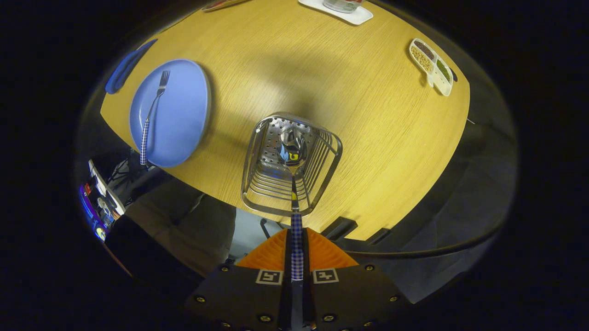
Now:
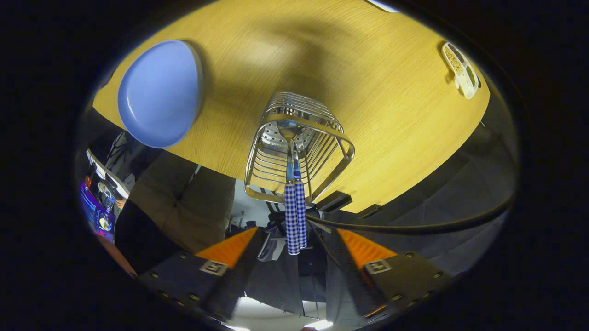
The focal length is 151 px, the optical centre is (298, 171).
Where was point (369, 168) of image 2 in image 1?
[369, 187]
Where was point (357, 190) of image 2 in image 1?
[361, 213]
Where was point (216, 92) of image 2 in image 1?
[221, 117]
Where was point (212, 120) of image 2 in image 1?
[215, 143]
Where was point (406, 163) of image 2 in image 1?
[405, 177]
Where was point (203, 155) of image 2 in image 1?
[204, 181]
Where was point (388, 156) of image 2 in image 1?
[385, 172]
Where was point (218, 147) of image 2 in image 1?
[219, 172]
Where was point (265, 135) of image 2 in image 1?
[263, 157]
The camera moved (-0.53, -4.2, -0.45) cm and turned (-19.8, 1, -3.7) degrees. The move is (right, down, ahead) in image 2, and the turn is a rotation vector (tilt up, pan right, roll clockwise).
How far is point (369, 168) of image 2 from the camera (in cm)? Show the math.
In image 1: (369, 187)
Lens distortion: too large to triangulate
Depth by eye ≈ 27.0 cm
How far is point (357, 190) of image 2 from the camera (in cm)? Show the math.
In image 1: (361, 213)
Lens distortion: too large to triangulate
Depth by eye ≈ 32.0 cm
